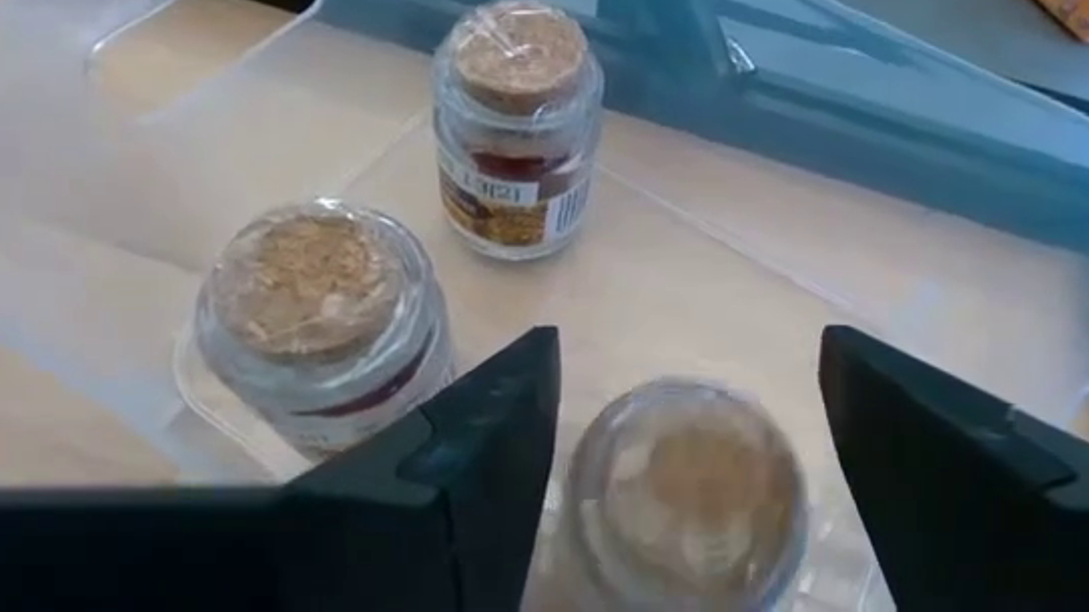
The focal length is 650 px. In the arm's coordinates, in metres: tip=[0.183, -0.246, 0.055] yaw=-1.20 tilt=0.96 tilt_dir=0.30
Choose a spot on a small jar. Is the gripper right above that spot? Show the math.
Small jar: pixel (682, 508)
Going straight down, the gripper lands at: (647, 464)
Gap right in the picture: about -0.003 m
Gap up in the picture: about -0.025 m
Picture right, in the arm's axes = (cos(yaw), sin(yaw)) = (cos(-1.20), sin(-1.20)) = (0.362, -0.932)
Picture up, in the arm's axes = (-sin(yaw), cos(yaw)) = (0.932, 0.362)
Move = gap right * picture right + gap up * picture up = -0.003 * (0.362, -0.932) + (-0.025) * (0.932, 0.362) = (-0.024, -0.006) m
Goal = tip + move = (0.183, -0.246) + (-0.024, -0.006) = (0.159, -0.252) m
Length of the move = sqrt((-0.024)^2 + (-0.006)^2) = 0.025 m
Lined up (within 0.02 m)? 0.025 >= 0.02, so no
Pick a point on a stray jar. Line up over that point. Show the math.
Stray jar: pixel (518, 79)
Going straight down, the gripper lands at: (647, 464)
Gap right in the picture: about -0.035 m
Gap up in the picture: about 0.059 m
Picture right, in the arm's axes = (cos(yaw), sin(yaw)) = (cos(-1.20), sin(-1.20)) = (0.362, -0.932)
Picture up, in the arm's axes = (-sin(yaw), cos(yaw)) = (0.932, 0.362)
Move = gap right * picture right + gap up * picture up = -0.035 * (0.362, -0.932) + 0.059 * (0.932, 0.362) = (0.042, 0.054) m
Goal = tip + move = (0.183, -0.246) + (0.042, 0.054) = (0.225, -0.192) m
Length of the move = sqrt(0.042^2 + 0.054^2) = 0.068 m
Already lined up (within 0.02 m)? 0.068 >= 0.02, so no
